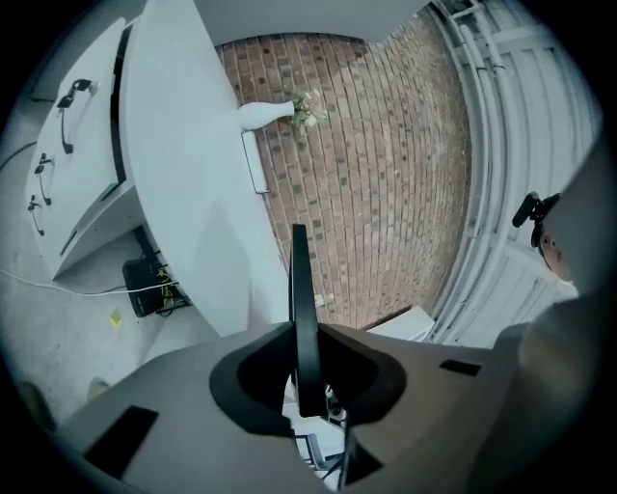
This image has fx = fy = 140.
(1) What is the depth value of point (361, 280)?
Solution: 998 millimetres.
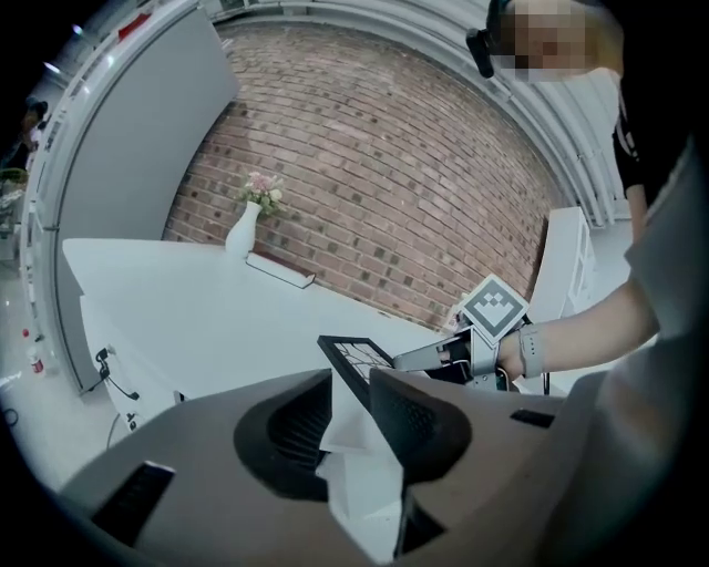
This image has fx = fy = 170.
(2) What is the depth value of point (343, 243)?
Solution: 688 millimetres.
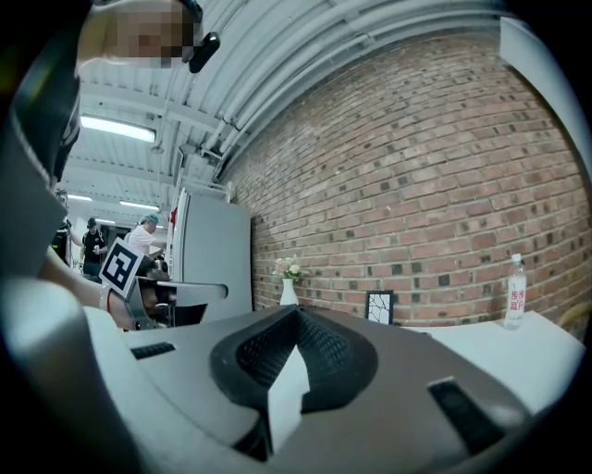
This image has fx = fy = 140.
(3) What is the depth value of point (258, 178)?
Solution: 1283 millimetres.
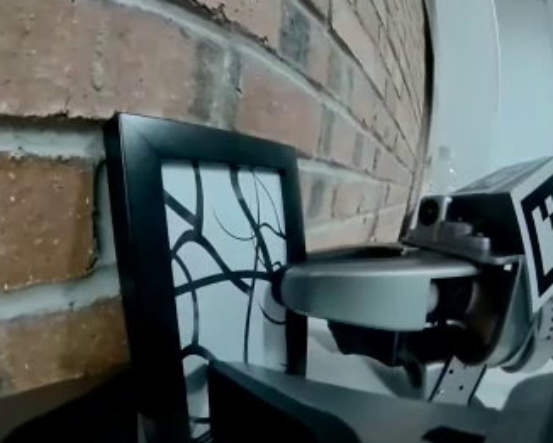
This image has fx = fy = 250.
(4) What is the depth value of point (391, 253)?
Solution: 182 millimetres.
